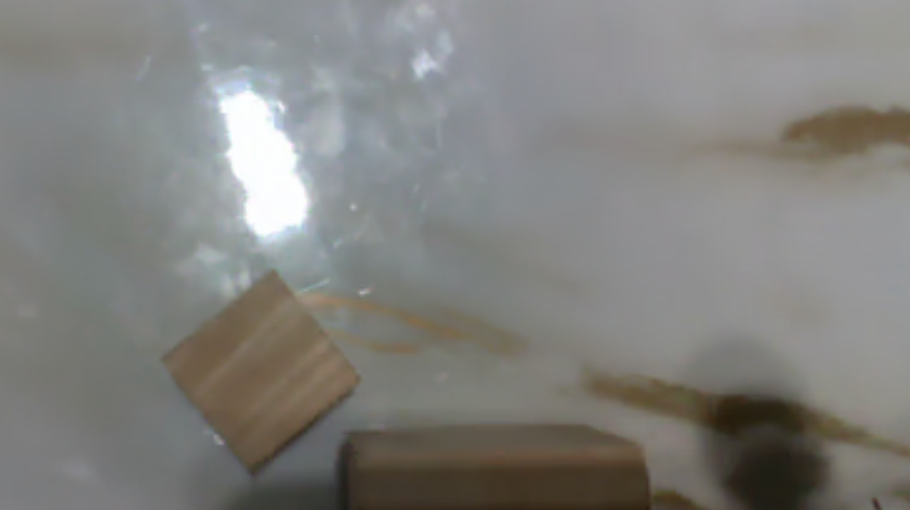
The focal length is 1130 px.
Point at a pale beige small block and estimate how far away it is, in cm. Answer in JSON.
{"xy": [260, 370], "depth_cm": 23.2}
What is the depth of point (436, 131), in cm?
26.3
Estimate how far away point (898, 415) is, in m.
0.263
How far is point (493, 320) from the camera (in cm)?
26.2
